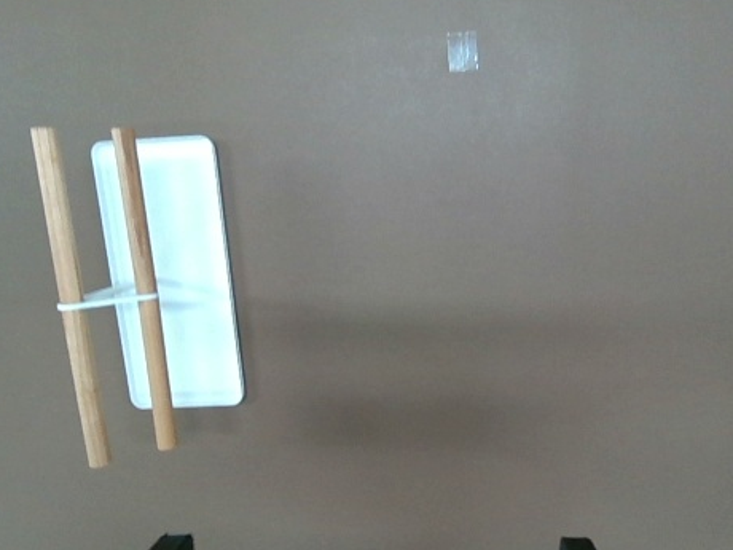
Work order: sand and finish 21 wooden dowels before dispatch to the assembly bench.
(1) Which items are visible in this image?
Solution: Two wooden rods joined by a thin white piece, a white rectangular tray, a small piece of clear material and two dark gripper tips are visible on a brown surface.
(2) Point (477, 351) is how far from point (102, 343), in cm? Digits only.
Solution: 34.4
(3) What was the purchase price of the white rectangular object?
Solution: The photo cannot show this.
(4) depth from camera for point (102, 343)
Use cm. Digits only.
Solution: 58.7
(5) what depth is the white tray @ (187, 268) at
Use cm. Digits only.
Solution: 56.2
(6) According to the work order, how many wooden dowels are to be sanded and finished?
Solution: The work order specifies 21 wooden dowels.
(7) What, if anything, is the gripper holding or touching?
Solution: Nothing visible.
